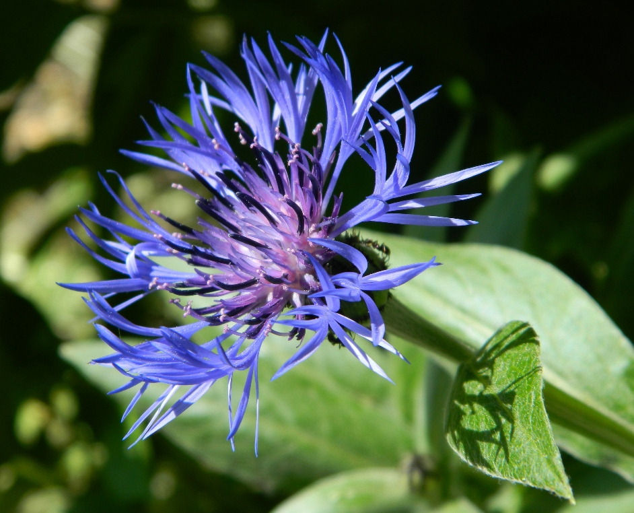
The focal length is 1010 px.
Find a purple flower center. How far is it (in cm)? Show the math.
Position in the image: (256, 235)
Opposite edges: (211, 322), (318, 126)
Apparent size = √((318 − 211)² + (322 − 126)²) = 223 px
Actual size ≈ 2.6 cm
Depth = focal length × actual size ÷ apparent size = 1010 × 2.6 ÷ 223 = 11.8 cm
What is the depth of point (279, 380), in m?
0.168
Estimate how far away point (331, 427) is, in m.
0.167
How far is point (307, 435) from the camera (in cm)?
16.6
